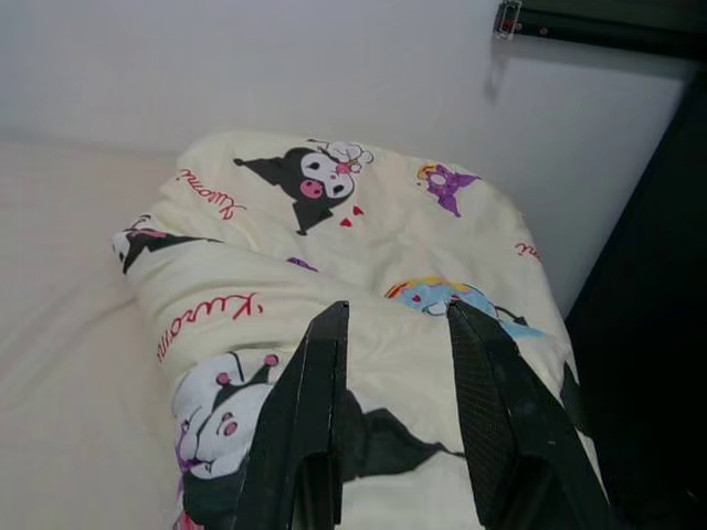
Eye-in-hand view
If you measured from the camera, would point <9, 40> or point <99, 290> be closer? Point <99, 290> is nearer the lens.
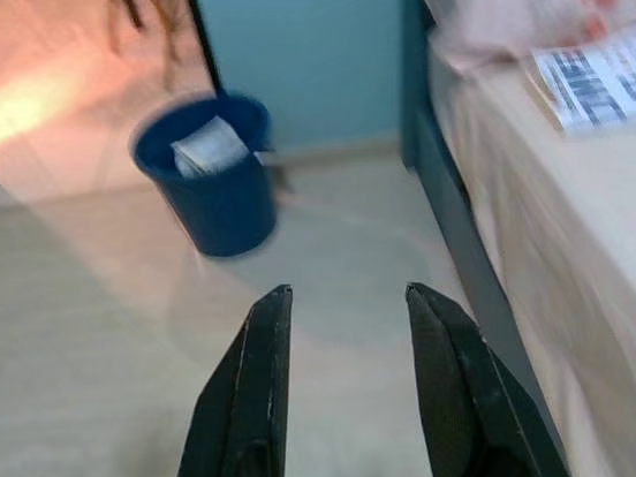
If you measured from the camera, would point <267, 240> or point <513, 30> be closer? Point <513, 30> is nearer the lens.
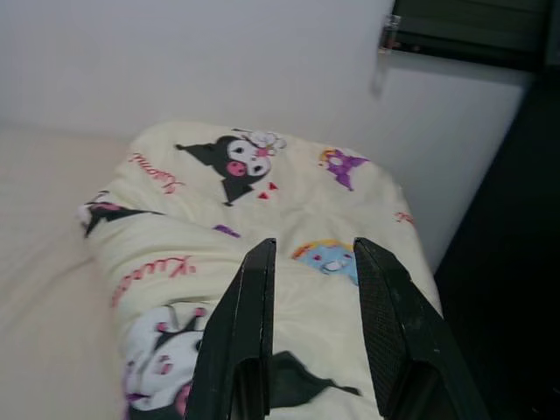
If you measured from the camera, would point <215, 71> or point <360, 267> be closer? Point <360, 267> is nearer the lens.
